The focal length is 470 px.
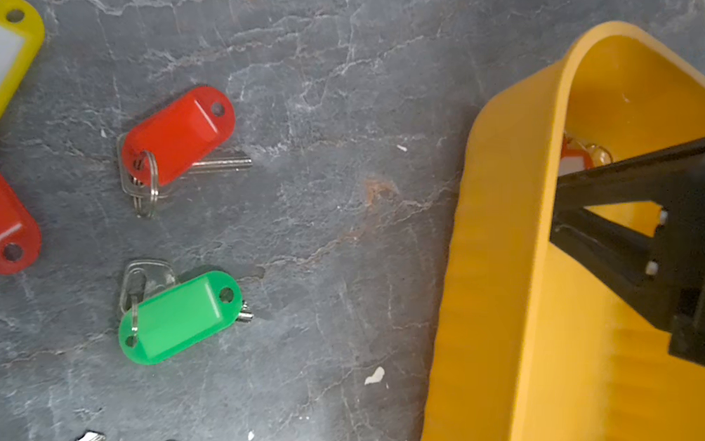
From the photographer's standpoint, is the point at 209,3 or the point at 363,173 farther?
the point at 363,173

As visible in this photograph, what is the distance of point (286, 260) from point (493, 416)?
0.331 feet

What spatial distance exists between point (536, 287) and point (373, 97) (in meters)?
0.110

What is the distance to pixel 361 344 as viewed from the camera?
22.0cm

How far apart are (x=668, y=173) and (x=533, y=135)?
0.050 metres

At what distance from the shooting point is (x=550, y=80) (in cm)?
20.7

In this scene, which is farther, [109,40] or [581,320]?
[581,320]

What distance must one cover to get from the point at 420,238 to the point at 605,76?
0.118m

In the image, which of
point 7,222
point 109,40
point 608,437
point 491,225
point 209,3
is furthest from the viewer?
point 608,437

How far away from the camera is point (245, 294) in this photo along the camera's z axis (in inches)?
7.56

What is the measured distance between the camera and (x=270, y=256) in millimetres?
199

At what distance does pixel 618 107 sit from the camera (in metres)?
0.280

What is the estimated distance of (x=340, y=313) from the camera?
8.47 inches

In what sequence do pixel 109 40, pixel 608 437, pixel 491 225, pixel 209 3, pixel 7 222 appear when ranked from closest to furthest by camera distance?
pixel 7 222 < pixel 109 40 < pixel 209 3 < pixel 491 225 < pixel 608 437

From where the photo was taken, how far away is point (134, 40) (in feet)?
0.576

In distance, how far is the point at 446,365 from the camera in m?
0.222

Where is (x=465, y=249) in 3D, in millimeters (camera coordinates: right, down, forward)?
(53, 14, 232)

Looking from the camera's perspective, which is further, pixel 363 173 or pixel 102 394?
pixel 363 173

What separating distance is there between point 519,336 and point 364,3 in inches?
6.19

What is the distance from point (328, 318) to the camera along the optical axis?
0.694 ft

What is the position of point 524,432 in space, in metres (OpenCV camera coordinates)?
(0.094, 0.111, 0.269)

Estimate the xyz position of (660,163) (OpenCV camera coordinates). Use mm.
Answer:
(130, -22, 218)

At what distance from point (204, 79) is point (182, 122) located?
2.1 centimetres
